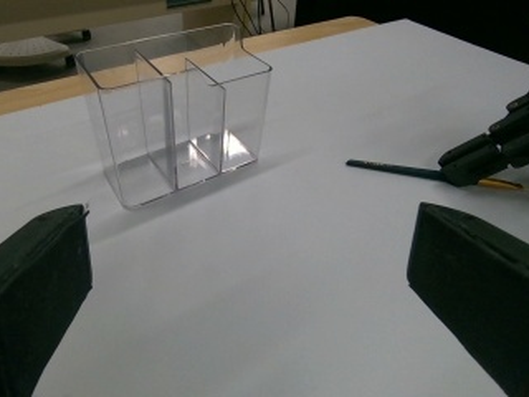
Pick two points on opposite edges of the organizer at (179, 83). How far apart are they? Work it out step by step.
Actual size ≈ 11.4 cm
Edge pixels: (166, 35), (202, 181)
Size in the image = sqrt((202 - 166)^2 + (181 - 35)^2) = 150 px
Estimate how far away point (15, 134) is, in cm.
34.4
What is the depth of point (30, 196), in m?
0.285
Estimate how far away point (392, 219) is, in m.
0.274
